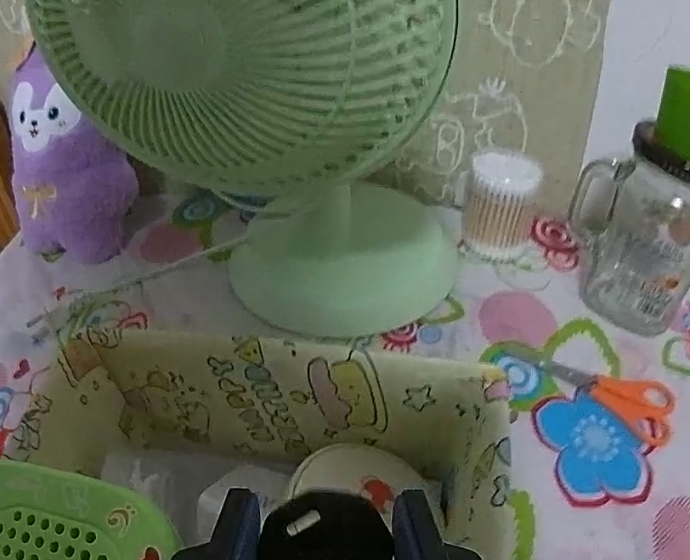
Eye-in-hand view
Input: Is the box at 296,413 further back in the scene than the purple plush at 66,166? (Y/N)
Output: N.
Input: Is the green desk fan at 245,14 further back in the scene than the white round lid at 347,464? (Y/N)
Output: N.
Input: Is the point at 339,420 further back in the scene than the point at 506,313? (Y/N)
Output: N.
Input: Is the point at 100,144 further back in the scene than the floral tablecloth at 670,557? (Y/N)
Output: Y.
